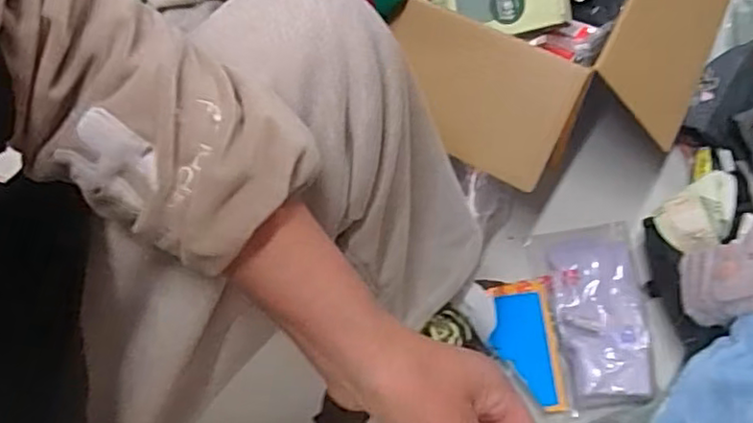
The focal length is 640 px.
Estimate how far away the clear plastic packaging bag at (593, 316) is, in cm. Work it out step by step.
Edges: (576, 229), (621, 404)
True size ~ 21.3 cm
Size in pixels = sqrt((621 - 576)**2 + (404 - 229)**2) = 181 px
Depth = focal length * true size / size in pixels = 640 * 21.3 / 181 = 75.3 cm
